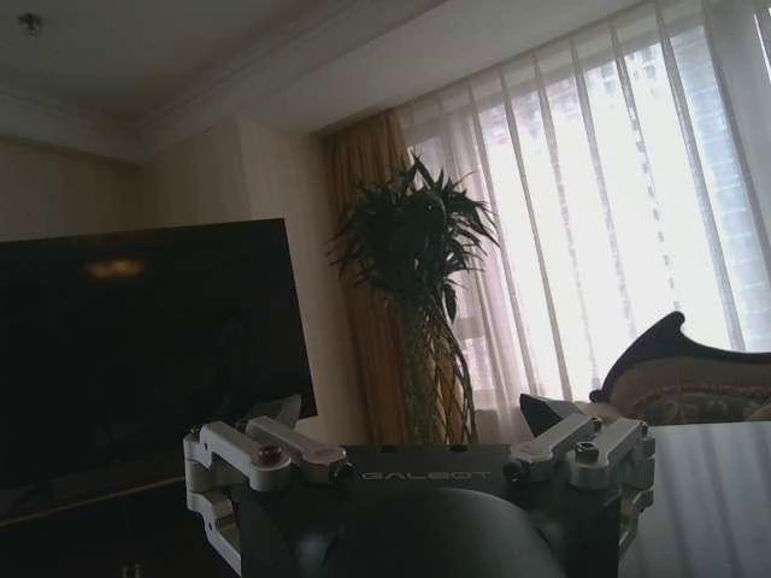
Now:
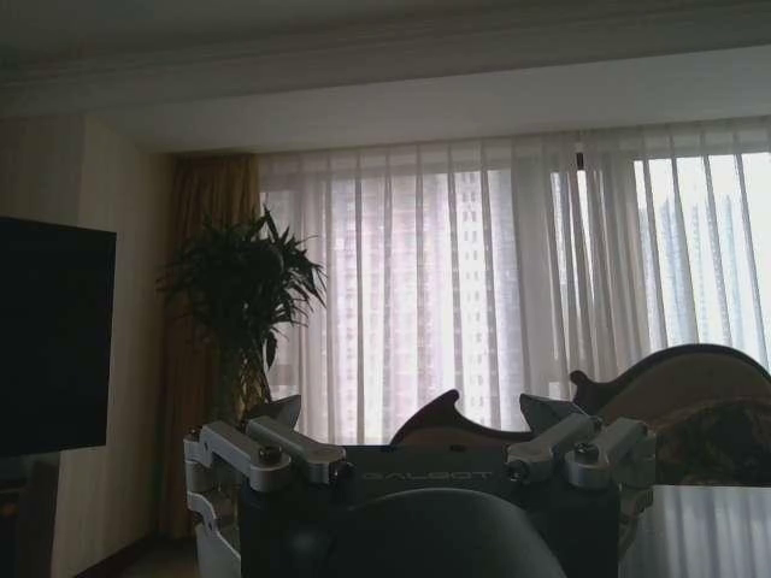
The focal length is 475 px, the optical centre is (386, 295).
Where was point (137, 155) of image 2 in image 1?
[287, 142]
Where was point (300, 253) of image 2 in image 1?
[460, 195]
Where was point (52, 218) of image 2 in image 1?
[231, 218]
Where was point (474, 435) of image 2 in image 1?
[714, 362]
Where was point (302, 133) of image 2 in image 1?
[436, 65]
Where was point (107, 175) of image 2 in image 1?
[266, 167]
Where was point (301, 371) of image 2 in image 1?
[486, 320]
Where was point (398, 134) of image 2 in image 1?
[544, 29]
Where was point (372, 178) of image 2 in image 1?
[523, 95]
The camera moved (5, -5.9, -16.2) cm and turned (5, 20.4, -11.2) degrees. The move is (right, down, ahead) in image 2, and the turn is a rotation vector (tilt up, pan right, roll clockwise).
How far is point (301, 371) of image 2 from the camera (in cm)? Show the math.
In image 1: (486, 320)
Lens distortion: small
With the camera's turn undone = (486, 320) rotated by (-5, -20.4, 11.2) degrees = (305, 364)
Shift in y = 364 − 371 = -7 px, too small to triangulate
Estimated depth ≈ 276.7 cm
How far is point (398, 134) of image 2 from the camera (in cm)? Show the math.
In image 1: (544, 29)
Lens distortion: small
With the camera's turn undone = (544, 29) rotated by (-5, -20.4, 11.2) degrees = (407, 112)
Shift in y = 112 − 134 = -22 px
Pixels from centre = 112 − 295 = -183 px
Depth = (focal length × move down − pixels from centre × move ahead) / shift = (475 × (-5.9) − (-183) × (-16.2)) / (-22) = (-2802.5 − 2964.6) / (-22) = -5767.1 / (-22) = 262.1 cm
